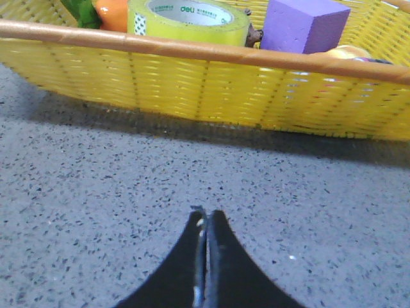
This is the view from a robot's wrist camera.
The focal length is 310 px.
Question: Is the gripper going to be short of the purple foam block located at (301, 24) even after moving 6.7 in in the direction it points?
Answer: Yep

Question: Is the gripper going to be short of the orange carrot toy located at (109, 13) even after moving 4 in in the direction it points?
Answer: Yep

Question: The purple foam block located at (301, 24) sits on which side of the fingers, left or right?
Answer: It's right for the purple foam block located at (301, 24).

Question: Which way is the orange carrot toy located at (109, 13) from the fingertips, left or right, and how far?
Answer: Roughly 92 mm left for the orange carrot toy located at (109, 13).

